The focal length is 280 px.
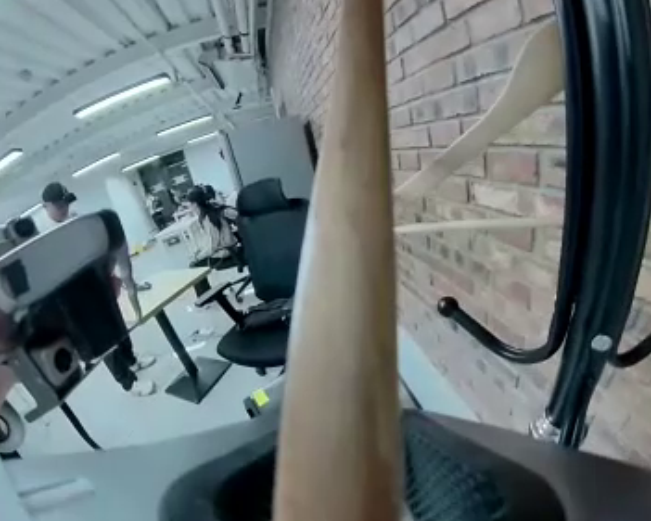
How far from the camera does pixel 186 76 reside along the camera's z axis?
346.5 cm

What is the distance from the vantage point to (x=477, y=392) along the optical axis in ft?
2.262

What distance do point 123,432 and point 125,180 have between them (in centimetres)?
386.4

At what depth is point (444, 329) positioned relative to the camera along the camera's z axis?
0.807 metres

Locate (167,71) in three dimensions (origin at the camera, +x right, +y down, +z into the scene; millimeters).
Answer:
(-1951, -2267, 2885)

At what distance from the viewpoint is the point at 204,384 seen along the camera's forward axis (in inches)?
69.46

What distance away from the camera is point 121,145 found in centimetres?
385.4

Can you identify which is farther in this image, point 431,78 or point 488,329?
point 488,329

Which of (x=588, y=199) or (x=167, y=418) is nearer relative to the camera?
(x=588, y=199)

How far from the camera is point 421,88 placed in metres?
0.527

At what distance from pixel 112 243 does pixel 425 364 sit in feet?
3.746

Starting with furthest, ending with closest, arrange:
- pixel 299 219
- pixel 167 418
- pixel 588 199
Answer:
pixel 167 418 → pixel 299 219 → pixel 588 199

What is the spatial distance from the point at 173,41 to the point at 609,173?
345.9cm

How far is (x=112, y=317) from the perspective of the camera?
0.182 meters

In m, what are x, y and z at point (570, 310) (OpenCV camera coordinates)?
(0.150, 0.030, 0.133)

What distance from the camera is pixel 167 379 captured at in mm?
1952

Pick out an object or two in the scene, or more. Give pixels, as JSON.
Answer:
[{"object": "black coat rack", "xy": [614, 84]}, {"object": "pale wooden hanger", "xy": [340, 273]}]

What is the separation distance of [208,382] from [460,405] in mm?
1622
